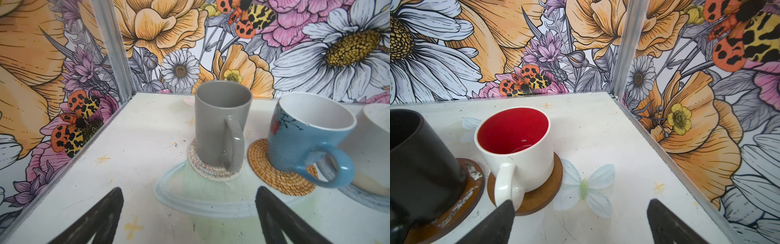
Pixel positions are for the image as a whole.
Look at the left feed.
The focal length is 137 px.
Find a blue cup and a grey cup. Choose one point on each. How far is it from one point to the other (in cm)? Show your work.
Blue cup: at (306, 135), depth ≈ 16.6 cm
Grey cup: at (221, 122), depth ≈ 17.5 cm
Difference in the image plane ≈ 10.1 cm
Depth difference = 17.5 − 16.6 = 0.9 cm
Straight-line distance = √(difference in the image plane² + depth difference²) = √(10.1² + 0.9²) = 10.1 cm
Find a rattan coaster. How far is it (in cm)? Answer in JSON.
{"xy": [278, 179], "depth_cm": 21.9}
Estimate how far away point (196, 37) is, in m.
0.39
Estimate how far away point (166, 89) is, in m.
0.49
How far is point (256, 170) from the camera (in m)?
0.23
